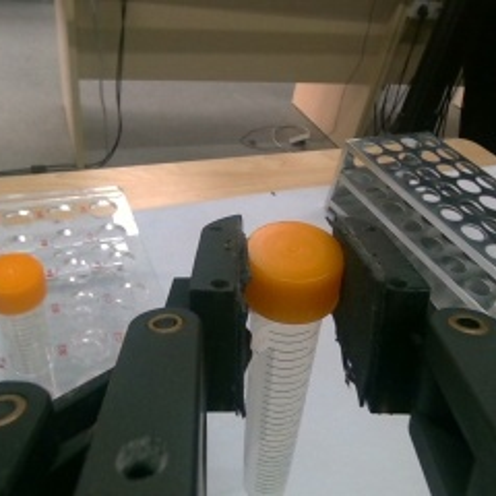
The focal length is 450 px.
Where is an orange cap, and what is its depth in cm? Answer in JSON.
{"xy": [294, 271], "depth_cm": 9.4}
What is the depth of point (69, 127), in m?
1.678
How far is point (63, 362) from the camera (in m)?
0.189
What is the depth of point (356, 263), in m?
0.091
